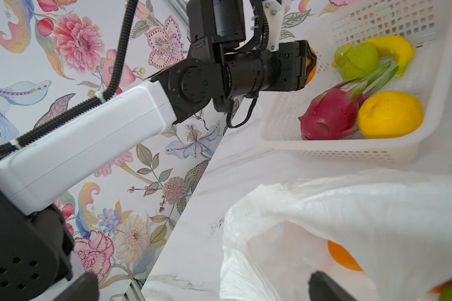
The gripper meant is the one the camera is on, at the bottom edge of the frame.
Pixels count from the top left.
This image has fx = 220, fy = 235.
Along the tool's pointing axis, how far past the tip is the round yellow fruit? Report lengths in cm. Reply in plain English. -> The remaining forward travel before the fingers are even with the round yellow fruit is 24.0 cm.
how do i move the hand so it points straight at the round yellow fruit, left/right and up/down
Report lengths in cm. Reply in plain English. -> In the wrist camera view, aligning the jaws with the round yellow fruit takes a move of 27.8 cm right and 0.8 cm up.
